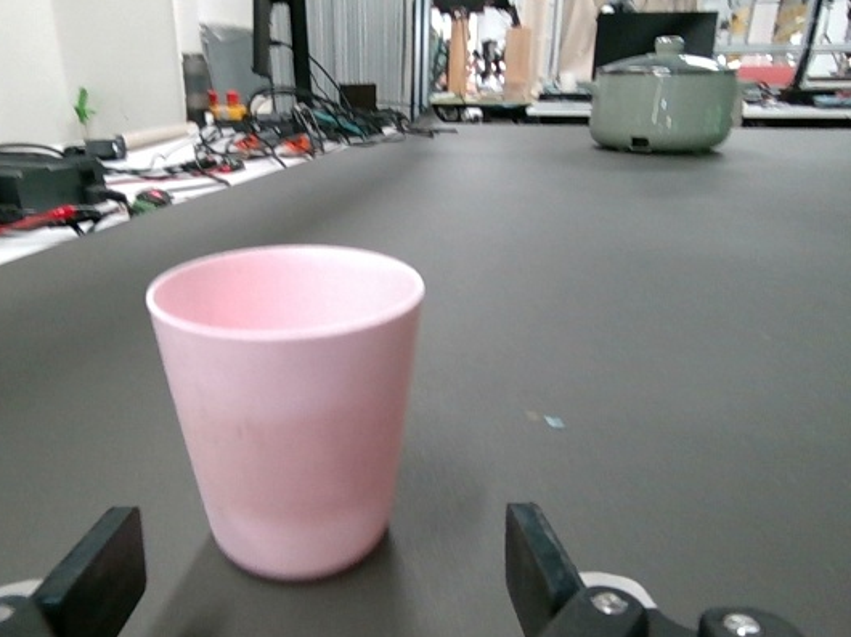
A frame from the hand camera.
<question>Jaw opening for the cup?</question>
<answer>2.6 in.</answer>
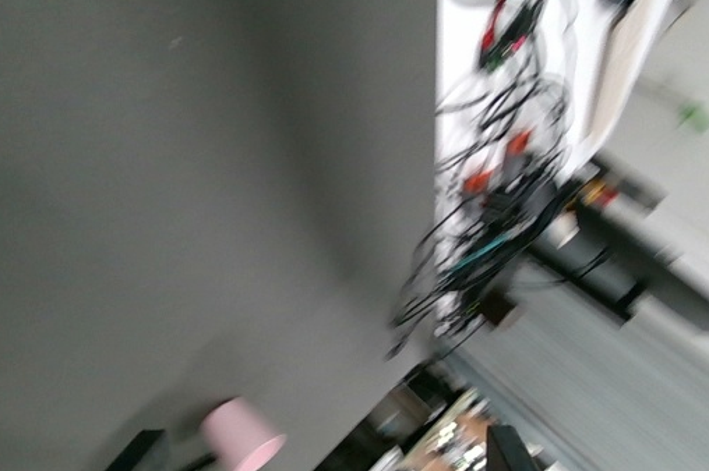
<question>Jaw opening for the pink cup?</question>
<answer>4.0 in.</answer>
